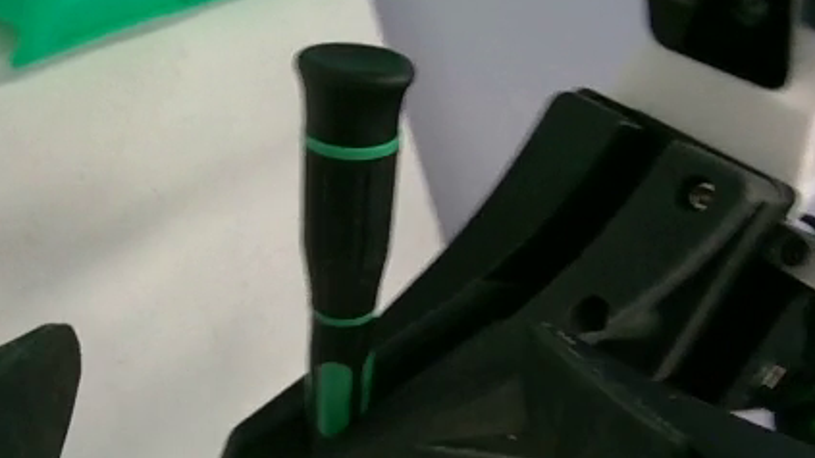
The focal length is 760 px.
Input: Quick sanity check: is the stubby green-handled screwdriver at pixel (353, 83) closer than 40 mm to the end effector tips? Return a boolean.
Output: False
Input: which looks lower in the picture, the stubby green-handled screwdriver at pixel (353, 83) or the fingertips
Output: The fingertips
